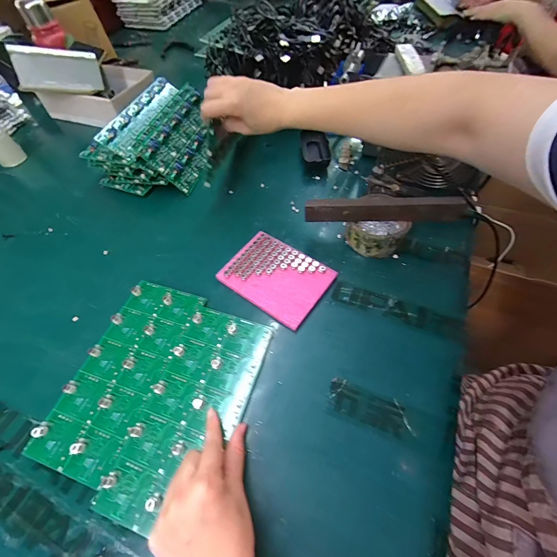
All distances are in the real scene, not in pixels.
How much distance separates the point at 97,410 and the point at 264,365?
195 mm

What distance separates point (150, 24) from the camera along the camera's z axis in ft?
3.031

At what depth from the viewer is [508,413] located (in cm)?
35.2

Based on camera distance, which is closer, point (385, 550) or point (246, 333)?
point (385, 550)

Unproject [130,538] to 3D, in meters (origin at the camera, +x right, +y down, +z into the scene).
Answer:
(-0.137, 0.240, 0.258)

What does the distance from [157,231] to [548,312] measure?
86.2 cm

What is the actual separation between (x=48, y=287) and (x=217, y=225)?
271 millimetres

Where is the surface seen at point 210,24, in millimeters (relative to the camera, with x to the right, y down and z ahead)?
(-265, -991, 1089)

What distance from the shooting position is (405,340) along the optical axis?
34.8 centimetres

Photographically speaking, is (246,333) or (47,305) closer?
(246,333)

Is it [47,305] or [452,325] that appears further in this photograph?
[47,305]

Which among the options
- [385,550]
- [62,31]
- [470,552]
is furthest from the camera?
[62,31]

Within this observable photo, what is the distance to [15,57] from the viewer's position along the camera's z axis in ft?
1.888

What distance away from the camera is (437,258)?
405 mm

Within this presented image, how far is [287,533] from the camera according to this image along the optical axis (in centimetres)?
25.1

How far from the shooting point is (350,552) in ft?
0.806

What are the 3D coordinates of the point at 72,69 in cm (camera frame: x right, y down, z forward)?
(-44.4, -45.0, 60.0)

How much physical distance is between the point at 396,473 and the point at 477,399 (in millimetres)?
224

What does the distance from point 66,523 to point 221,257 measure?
0.342 meters

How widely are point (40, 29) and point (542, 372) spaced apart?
4.072 ft

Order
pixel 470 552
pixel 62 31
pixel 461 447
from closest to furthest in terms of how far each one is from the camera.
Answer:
pixel 470 552 → pixel 461 447 → pixel 62 31

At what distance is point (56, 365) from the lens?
0.359m

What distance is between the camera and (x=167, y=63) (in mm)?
886
